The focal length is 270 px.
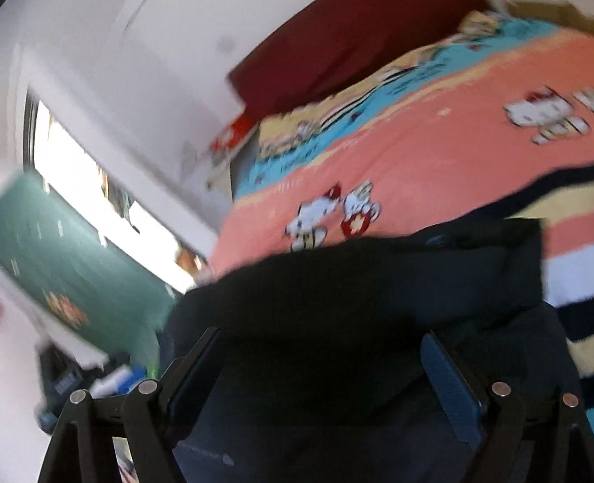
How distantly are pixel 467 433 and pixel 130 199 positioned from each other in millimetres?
1650

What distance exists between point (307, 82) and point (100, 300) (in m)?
1.929

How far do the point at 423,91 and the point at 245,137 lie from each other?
103.9 centimetres

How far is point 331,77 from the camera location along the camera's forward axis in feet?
3.915

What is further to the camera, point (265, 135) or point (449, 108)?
point (265, 135)

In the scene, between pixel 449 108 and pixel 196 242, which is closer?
pixel 449 108

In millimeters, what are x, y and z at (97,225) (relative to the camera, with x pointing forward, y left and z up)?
(1790, 1629, 154)

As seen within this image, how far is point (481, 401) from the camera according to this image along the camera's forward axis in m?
0.055

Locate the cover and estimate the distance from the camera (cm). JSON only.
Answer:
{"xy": [450, 158], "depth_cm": 40.7}

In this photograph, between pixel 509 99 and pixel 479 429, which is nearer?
pixel 479 429

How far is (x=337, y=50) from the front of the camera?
1092 millimetres

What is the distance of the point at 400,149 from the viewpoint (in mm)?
535

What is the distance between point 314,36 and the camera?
1.074 m

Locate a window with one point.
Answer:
(96, 194)

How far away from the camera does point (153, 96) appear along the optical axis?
1336 millimetres

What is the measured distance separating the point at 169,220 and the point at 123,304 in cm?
87.7

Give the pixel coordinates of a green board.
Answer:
[51,256]

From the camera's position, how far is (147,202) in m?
1.328

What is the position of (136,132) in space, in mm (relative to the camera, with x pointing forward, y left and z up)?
(1204, 875, 592)

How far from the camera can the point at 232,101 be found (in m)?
1.544
